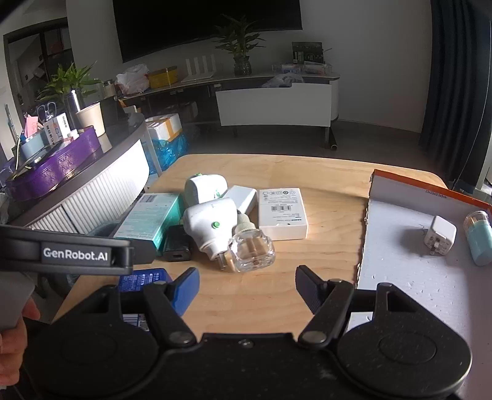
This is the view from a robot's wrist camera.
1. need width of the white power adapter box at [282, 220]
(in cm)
5.7 centimeters.
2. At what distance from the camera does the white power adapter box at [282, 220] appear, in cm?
26.9 centimeters.
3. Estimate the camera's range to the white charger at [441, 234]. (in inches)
8.3 inches.
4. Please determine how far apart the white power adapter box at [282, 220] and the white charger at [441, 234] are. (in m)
0.209 meters.
